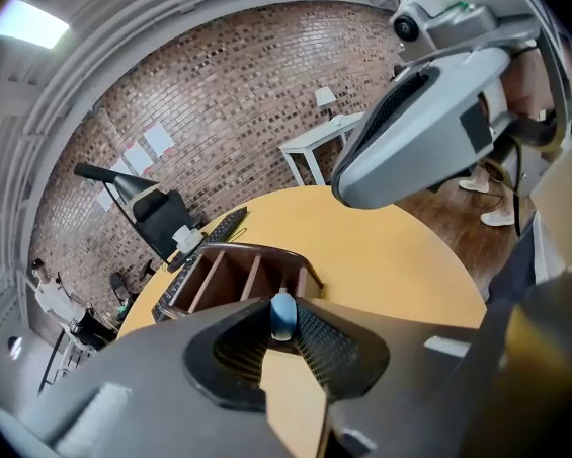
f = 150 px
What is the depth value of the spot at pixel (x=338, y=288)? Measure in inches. Roughly 7.9 inches.
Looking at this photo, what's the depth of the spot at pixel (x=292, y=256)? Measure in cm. Roughly 18.0 centimeters.
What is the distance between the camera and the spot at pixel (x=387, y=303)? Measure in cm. Approximately 15.4 centimeters.
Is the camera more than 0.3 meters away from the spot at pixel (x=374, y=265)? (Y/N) N
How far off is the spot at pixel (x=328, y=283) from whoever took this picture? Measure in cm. Looks like 21.4 centimeters.
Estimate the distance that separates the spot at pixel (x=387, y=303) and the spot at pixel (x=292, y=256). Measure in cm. Close to 12.9 centimeters.
